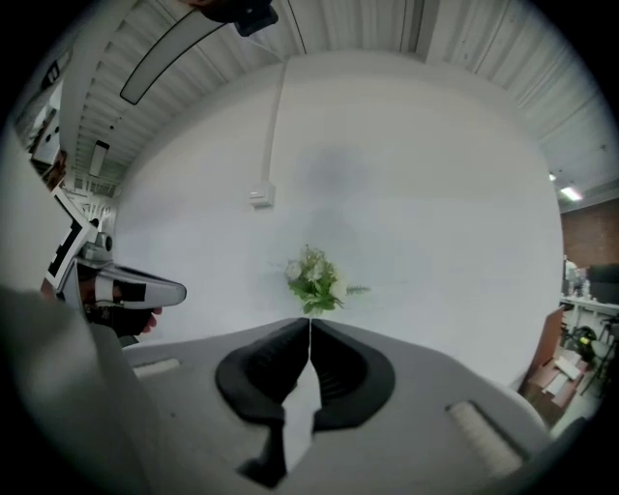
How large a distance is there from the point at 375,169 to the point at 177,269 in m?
1.07

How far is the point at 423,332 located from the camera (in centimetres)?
39.1

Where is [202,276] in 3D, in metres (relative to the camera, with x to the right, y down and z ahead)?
(-0.515, 0.142, 0.589)

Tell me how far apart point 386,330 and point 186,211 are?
108.7 cm

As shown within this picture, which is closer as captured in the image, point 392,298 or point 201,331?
point 392,298

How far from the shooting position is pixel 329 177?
1.629 ft

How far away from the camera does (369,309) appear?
440mm

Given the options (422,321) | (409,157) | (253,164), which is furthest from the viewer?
(253,164)

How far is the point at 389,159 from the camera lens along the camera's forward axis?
45.5 cm

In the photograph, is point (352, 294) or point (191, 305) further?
point (191, 305)

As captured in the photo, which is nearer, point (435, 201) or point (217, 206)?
point (435, 201)

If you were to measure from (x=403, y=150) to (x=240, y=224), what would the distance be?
0.71m

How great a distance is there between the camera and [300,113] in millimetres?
544

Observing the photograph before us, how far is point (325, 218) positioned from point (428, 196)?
1.258ft

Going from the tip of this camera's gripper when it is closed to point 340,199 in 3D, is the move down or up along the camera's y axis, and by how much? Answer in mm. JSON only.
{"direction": "up", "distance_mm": 217}

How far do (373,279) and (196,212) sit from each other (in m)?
0.86

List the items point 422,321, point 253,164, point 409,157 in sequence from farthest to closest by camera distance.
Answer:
point 253,164, point 409,157, point 422,321

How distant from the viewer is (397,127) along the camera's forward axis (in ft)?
1.48

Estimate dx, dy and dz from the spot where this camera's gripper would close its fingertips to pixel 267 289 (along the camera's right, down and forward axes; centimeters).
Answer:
(-15.7, 10.5, 41.0)

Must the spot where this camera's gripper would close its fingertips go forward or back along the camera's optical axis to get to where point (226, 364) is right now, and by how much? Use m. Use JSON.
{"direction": "back", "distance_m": 0.059}

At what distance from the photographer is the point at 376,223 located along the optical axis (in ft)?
1.49

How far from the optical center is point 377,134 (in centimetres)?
46.8

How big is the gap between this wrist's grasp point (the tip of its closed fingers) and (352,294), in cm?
39.0

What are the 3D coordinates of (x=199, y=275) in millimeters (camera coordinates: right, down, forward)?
(-537, 135, 594)

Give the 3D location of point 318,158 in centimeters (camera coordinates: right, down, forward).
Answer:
(2.7, -34.3, 51.0)

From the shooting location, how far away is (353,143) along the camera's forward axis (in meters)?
0.49

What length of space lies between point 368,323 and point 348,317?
6.9 centimetres
